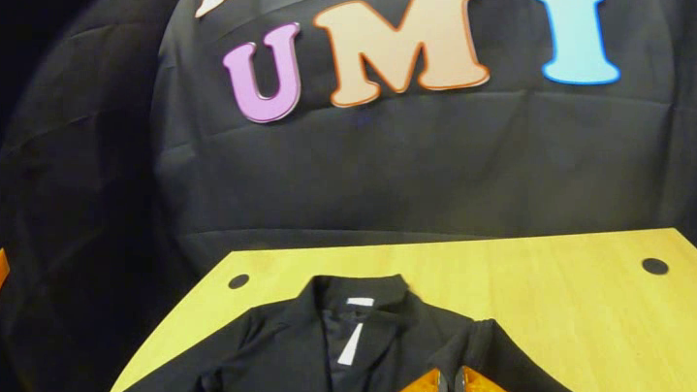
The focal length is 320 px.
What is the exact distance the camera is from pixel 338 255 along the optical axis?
2.276 ft

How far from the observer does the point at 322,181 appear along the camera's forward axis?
2.914ft

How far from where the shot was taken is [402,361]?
1.142ft

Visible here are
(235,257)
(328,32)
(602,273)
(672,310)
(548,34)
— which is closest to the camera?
(672,310)

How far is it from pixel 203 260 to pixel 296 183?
56.1cm

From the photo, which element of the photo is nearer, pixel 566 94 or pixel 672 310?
pixel 672 310

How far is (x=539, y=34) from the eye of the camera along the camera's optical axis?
516mm

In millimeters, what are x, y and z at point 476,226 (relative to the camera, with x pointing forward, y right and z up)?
(720, 306, -77)

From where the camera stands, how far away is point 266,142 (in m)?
0.916

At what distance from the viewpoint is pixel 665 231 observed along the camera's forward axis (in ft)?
1.383

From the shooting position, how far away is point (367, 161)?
807 millimetres

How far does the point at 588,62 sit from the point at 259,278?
890mm

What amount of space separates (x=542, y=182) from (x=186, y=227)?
1145 mm

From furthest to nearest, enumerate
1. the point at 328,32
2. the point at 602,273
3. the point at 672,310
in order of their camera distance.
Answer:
the point at 328,32 > the point at 602,273 > the point at 672,310

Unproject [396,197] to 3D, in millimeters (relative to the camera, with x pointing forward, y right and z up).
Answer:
(800, 119, -3)

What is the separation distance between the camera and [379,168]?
0.797m

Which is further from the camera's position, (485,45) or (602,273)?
(485,45)

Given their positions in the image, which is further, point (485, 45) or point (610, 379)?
point (485, 45)

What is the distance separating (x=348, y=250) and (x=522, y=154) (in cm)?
45.3

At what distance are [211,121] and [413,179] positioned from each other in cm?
65.7

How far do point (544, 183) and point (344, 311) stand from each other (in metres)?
0.516

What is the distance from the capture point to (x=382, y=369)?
340 mm

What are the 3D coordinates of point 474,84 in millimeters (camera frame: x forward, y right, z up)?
(627, 249, 288)
